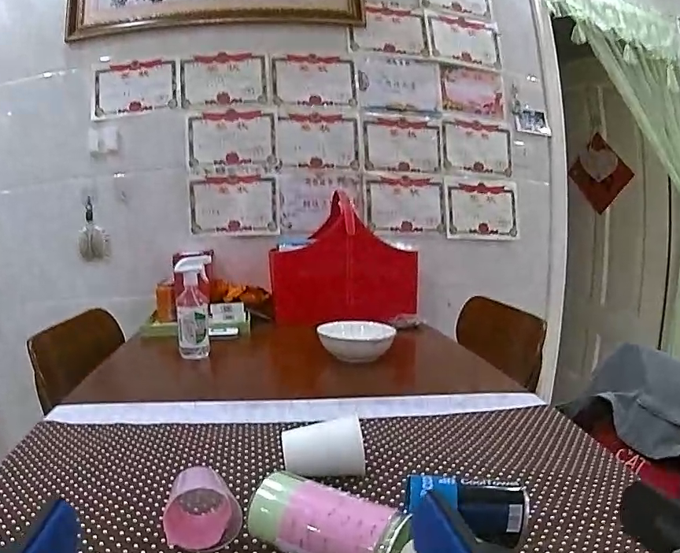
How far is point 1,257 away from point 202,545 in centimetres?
146.4

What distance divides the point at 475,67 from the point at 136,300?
4.678ft

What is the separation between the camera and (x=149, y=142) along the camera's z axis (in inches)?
56.06

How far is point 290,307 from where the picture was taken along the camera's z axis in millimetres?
1359

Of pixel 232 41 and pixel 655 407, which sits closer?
pixel 655 407

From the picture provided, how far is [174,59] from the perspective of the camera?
4.624 ft

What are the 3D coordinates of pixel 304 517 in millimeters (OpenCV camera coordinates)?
(-23, 192, 353)

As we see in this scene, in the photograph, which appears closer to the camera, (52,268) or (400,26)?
(52,268)

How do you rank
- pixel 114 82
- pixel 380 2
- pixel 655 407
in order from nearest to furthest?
pixel 655 407 → pixel 114 82 → pixel 380 2

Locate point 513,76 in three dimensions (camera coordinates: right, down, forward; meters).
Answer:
(0.662, -0.755, 1.611)

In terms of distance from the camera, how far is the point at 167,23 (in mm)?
1380

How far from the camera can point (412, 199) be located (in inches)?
62.63

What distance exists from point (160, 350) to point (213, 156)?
684mm

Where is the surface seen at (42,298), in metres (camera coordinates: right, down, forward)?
(-0.984, 0.040, 1.404)

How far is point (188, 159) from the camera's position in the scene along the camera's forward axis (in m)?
1.453

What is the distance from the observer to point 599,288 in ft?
7.819

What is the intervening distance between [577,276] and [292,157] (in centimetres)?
183.4

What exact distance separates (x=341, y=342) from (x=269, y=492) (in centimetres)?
60.1

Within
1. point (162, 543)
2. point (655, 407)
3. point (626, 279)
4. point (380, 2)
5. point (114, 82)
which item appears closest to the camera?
point (162, 543)

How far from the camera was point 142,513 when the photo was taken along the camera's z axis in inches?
16.65

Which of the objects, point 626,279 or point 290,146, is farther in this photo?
point 626,279

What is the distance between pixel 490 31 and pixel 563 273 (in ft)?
3.035

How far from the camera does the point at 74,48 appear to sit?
1.338 metres
